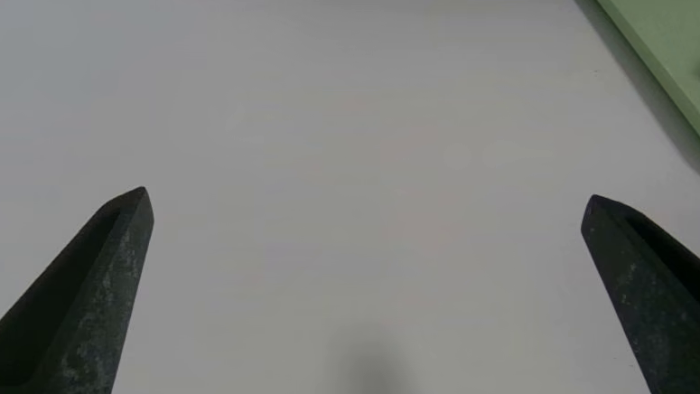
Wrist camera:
camera-to-pixel (x=162, y=67) distance (centimetres)	34.0
pixel (x=75, y=125) depth value (centimetres)	29.8
pixel (x=380, y=96) depth estimate (centimetres)	31.7
